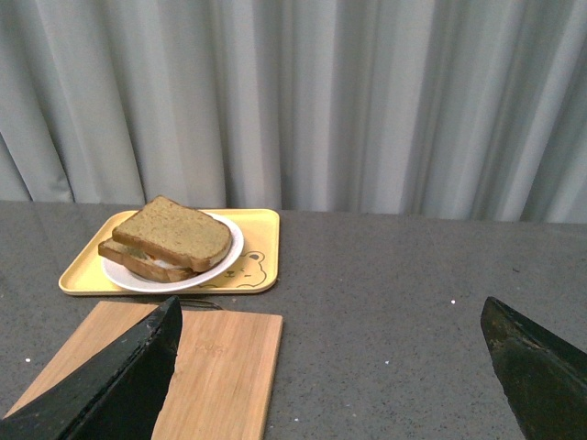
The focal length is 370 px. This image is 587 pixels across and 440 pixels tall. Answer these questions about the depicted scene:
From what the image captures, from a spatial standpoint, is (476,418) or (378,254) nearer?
(476,418)

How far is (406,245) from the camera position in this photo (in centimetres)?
61.8

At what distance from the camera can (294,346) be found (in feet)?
1.42

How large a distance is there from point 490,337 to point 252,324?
35.7 cm

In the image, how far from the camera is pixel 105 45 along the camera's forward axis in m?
0.59

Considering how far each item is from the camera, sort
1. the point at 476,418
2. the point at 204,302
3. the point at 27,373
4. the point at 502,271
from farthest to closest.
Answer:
the point at 502,271 > the point at 204,302 > the point at 27,373 > the point at 476,418

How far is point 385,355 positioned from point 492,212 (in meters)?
0.45

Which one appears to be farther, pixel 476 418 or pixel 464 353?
pixel 464 353

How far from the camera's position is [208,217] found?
543mm

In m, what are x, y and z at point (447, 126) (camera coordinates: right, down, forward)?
(0.274, -0.175, 0.651)

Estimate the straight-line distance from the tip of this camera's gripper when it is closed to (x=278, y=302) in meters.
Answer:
0.41

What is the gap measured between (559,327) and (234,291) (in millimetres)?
423

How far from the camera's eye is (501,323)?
91 mm

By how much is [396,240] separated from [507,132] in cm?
27.9

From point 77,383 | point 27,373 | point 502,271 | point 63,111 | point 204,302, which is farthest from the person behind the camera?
point 63,111

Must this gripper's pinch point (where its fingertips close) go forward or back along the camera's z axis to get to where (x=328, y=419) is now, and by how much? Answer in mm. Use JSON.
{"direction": "forward", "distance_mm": 254}

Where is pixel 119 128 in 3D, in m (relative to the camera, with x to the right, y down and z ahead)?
(-0.316, -0.174, 0.658)

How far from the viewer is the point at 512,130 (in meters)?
0.64

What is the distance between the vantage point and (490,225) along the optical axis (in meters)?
0.67

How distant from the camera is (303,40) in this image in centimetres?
59.3

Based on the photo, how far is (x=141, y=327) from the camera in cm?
8.3

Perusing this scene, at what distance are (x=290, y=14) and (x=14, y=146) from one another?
0.56 meters

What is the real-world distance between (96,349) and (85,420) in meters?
0.42

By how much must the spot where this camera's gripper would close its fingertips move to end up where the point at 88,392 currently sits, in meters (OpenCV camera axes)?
(-0.045, 0.008, -0.035)

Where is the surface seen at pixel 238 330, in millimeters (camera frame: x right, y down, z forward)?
(-63, 122, 420)

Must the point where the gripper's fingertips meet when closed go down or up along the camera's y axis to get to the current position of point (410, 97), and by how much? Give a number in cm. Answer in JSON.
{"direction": "up", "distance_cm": 23.3}

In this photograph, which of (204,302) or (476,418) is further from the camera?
(204,302)
